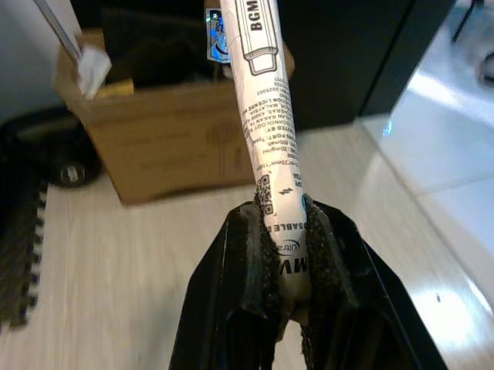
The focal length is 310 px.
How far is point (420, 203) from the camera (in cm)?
95.5
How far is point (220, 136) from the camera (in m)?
0.754
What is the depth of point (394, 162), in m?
1.055
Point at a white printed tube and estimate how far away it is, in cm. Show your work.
Position in the image: (255, 38)
Edge pixels: (250, 154), (296, 146)
Size in the image = sqrt((296 - 250)^2 + (154 - 146)^2) = 47 px
True size ≈ 1.5 cm
Depth = focal length * true size / size in the image = 310 * 1.5 / 47 = 9.9 cm
